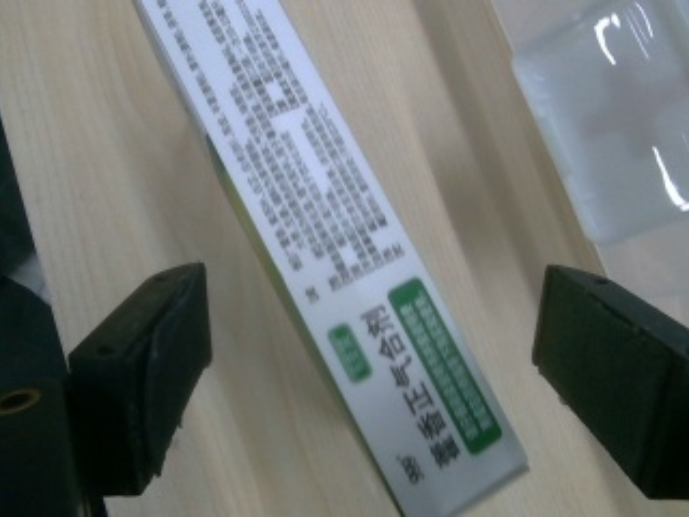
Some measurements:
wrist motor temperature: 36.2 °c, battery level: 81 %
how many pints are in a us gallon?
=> there are 8 pints in a us gallon.
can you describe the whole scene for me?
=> a long white box with green panels and chinese text lies at an angle on a pale wood-grain surface. two black gripper jaws reach in from the left and right sides. there's a translucent, shiny plastic item in the top right corner and something dark along the left edge.
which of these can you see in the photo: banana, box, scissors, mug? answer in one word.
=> box
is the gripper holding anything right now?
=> no, the jaws are open and nothing is gripped between them.
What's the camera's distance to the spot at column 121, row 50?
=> about 7.5 inches
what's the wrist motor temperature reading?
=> the wrist motor temperature is 36.2 °c.
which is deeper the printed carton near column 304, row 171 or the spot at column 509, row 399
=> the spot at column 509, row 399
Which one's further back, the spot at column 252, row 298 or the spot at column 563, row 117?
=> the spot at column 252, row 298
